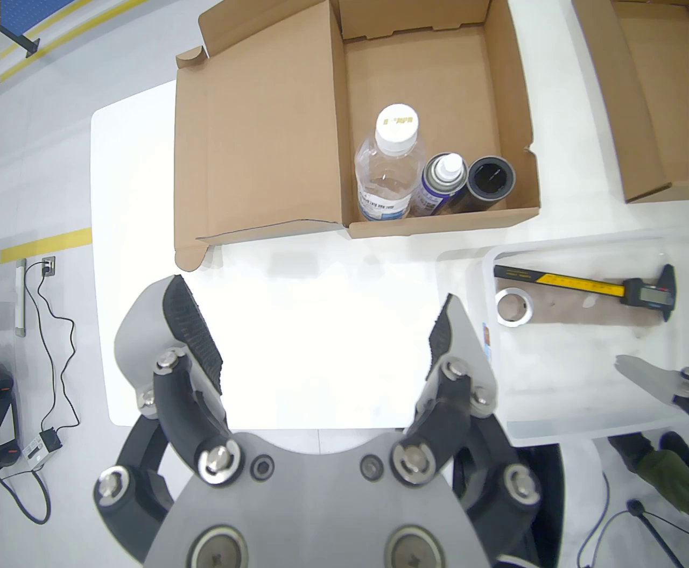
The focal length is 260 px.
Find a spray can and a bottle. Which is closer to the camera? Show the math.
Spray can: pixel (443, 178), depth ≈ 24.8 cm
Bottle: pixel (388, 160), depth ≈ 21.1 cm
Compare the depths: 21.1 < 24.8
Closer to the camera: bottle
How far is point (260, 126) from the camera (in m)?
0.350
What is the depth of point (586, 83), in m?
0.312
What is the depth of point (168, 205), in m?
0.424
